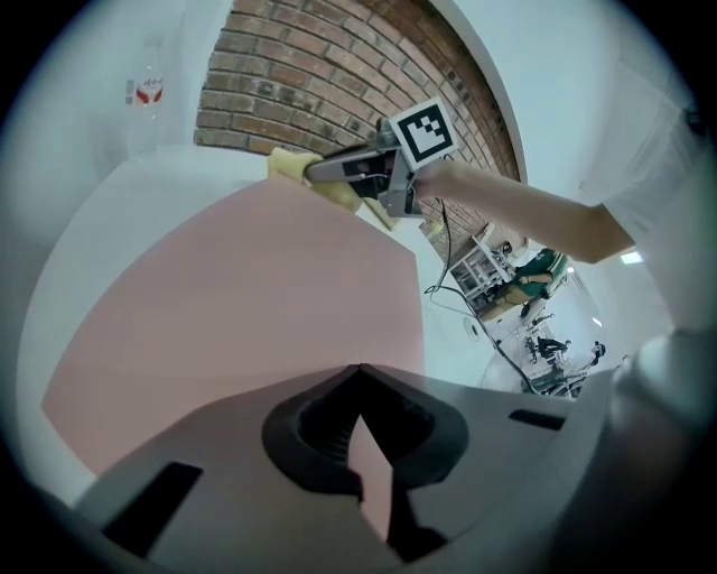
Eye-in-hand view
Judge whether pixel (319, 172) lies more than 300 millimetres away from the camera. no
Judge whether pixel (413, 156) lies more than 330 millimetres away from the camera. no
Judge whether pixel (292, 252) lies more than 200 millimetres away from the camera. no
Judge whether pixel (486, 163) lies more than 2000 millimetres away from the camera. no
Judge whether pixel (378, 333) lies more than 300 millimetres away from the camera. no
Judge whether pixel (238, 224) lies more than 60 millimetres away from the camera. yes
